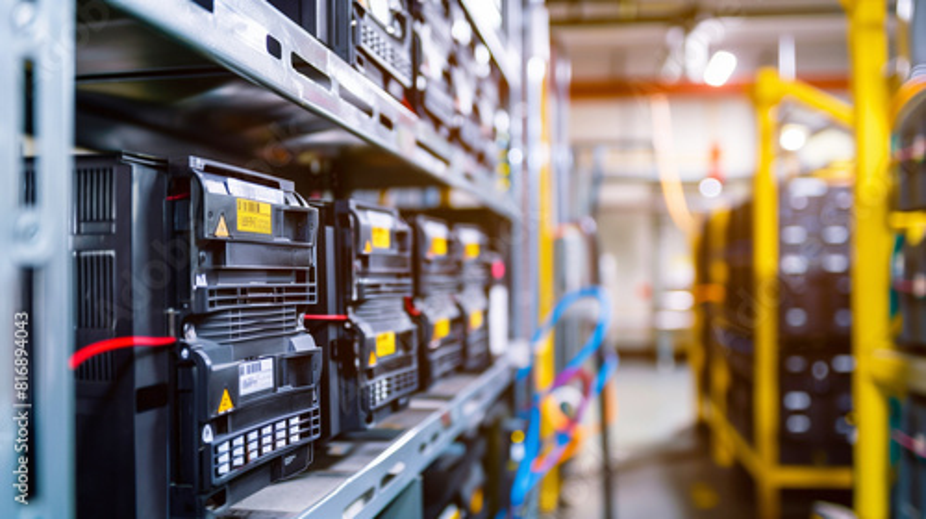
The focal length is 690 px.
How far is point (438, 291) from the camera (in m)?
1.415
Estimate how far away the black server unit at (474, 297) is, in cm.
171.3
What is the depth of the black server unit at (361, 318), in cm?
101.0
